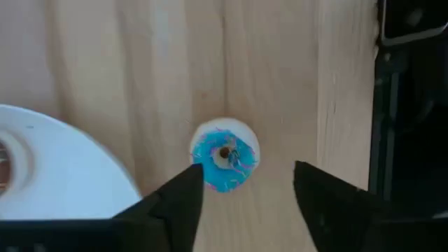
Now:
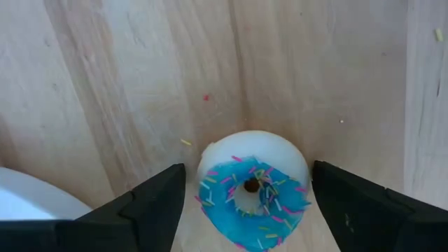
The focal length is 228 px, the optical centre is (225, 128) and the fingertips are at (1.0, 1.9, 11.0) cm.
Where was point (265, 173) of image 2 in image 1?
[233, 140]
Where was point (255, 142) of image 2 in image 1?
[229, 123]
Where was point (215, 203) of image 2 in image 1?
[201, 156]
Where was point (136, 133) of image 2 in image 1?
[157, 115]
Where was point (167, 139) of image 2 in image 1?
[176, 120]
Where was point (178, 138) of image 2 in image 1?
[182, 119]
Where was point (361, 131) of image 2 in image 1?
[289, 129]
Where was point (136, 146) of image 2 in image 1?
[155, 122]
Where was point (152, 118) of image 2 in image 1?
[169, 106]
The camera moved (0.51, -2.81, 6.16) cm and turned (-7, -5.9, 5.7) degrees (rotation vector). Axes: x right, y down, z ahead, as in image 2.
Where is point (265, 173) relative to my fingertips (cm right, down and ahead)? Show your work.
In image 1: (233, 140)
Lens distortion: small
With the camera's turn undone = (233, 140) rotated by (7, 5.9, -5.7) degrees = (256, 110)
Parallax in y = 110 − 173 = -63 px
Pixels from centre = 110 − 128 = -18 px
Depth = (focal length × move down − pixels from centre × move ahead) ÷ parallax = (228 × (-2.81) − (-18) × 6.16) ÷ (-63) = (-640.68 − (-110.88)) ÷ (-63) = -529.8 ÷ (-63) = 8.4 cm
Right of the camera = (x − centre x) × depth ÷ focal length = (265 − 225) × 8.4 ÷ 228 = 1.5 cm
Down from the camera = (y − centre y) × depth ÷ focal length = (173 − 128) × 8.4 ÷ 228 = 1.7 cm
Offset = (right, down, depth) − fingertips = (1.5, 1.7, 8.4) − (1.0, 1.9, 11.0) = (0.5, -0.2, -2.6) cm
Between the fingers? maybe
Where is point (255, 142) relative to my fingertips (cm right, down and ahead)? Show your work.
In image 1: (229, 123)
Lens distortion: small
With the camera's turn undone = (229, 123) rotated by (7, 5.9, -5.7) degrees = (251, 93)
Parallax in y = 93 − 142 = -49 px
Pixels from centre = 93 − 128 = -35 px
Depth = (focal length × move down − pixels from centre × move ahead) ÷ parallax = (228 × (-2.81) − (-35) × 6.16) ÷ (-49) = (-640.68 − (-215.6)) ÷ (-49) = -425.08 ÷ (-49) = 8.7 cm
Right of the camera = (x − centre x) × depth ÷ focal length = (255 − 225) × 8.7 ÷ 228 = 1.1 cm
Down from the camera = (y − centre y) × depth ÷ focal length = (142 − 128) × 8.7 ÷ 228 = 0.5 cm
Offset = (right, down, depth) − fingertips = (1.1, 0.5, 8.7) − (1.0, 1.9, 11.0) = (0.1, -1.4, -2.3) cm
Between the fingers? no
